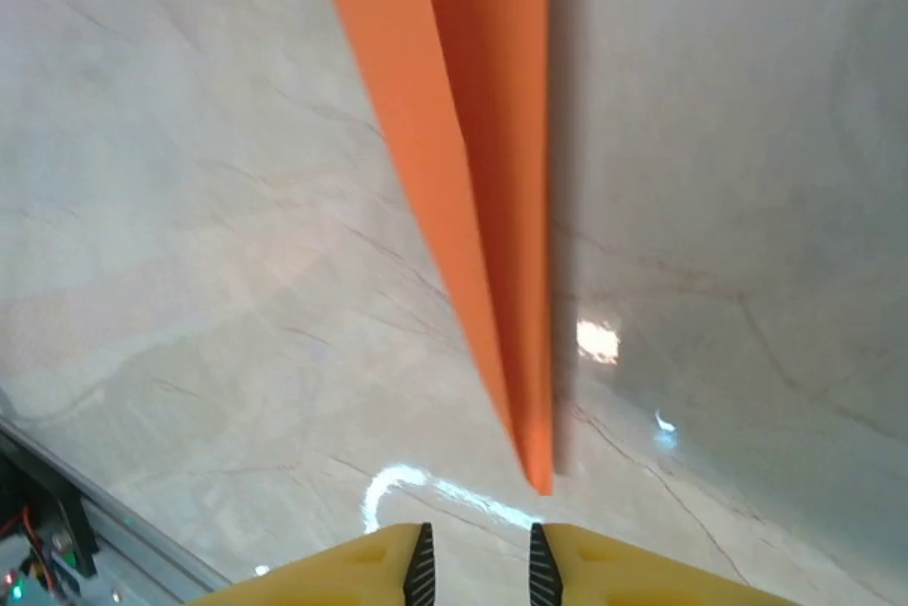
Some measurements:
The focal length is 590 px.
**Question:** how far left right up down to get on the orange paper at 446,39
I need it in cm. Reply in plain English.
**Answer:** Just 0.6 cm to the left and 7.2 cm up.

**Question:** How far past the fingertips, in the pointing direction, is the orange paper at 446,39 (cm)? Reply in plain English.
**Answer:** It's 4.5 cm.

